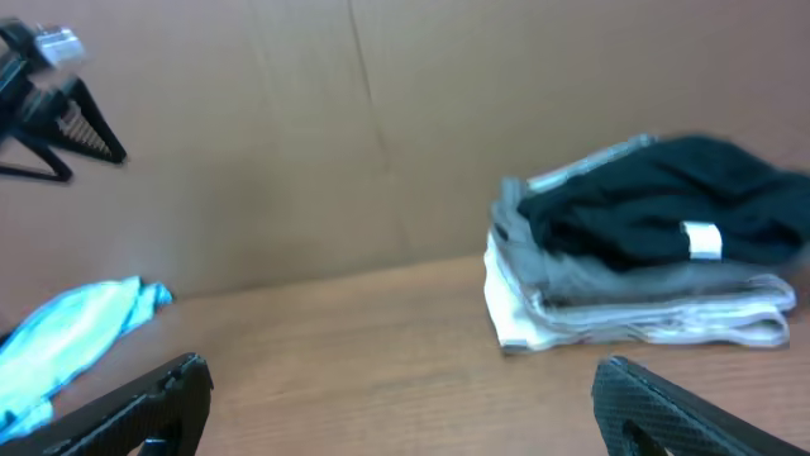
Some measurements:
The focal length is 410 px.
In the pointing direction, the distance still to close between the jaws and the small white tag located at <701, 232> is 0.267 m.
To reach the small white tag located at <701, 232>, the hand has to go right.
